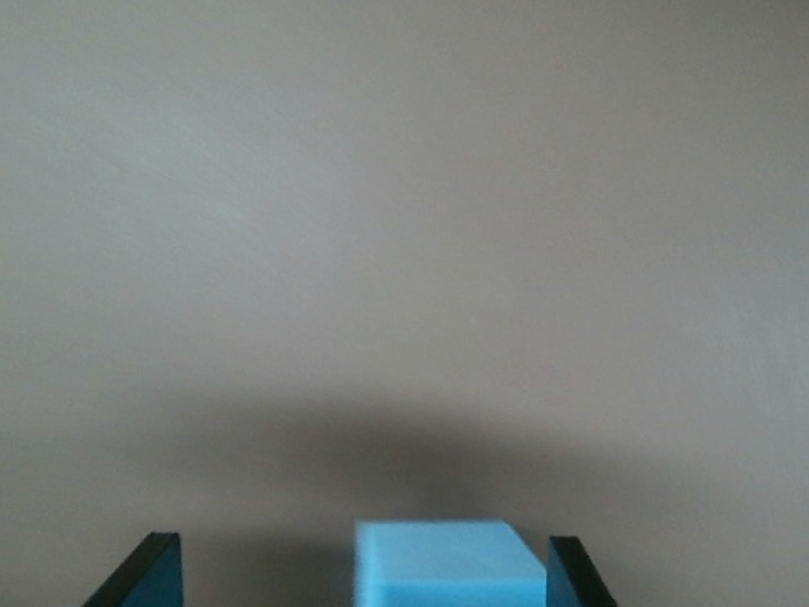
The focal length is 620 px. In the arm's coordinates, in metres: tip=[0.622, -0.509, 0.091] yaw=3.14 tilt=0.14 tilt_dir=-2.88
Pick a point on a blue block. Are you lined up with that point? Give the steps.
Blue block: at (449, 593)
Going straight down, the gripper lands at: (350, 453)
Gap right in the image: about 0.020 m
Gap up in the image: about -0.010 m
Image right, in the arm's axes = (cos(yaw), sin(yaw)) = (cos(3.14), sin(3.14)) = (-1.000, 0.002)
Image up, in the arm's axes = (-sin(yaw), cos(yaw)) = (-0.002, -1.000)
Move = gap right * image right + gap up * image up = 0.020 * (-1.000, 0.002) + (-0.010) * (-0.002, -1.000) = (-0.020, 0.010) m
Goal = tip + move = (0.622, -0.509) + (-0.020, 0.010) = (0.602, -0.499) m
Distance to move = sqrt((-0.020)^2 + 0.010^2) = 0.022 m
Lined up (within 0.02 m)? 0.022 >= 0.02, so no
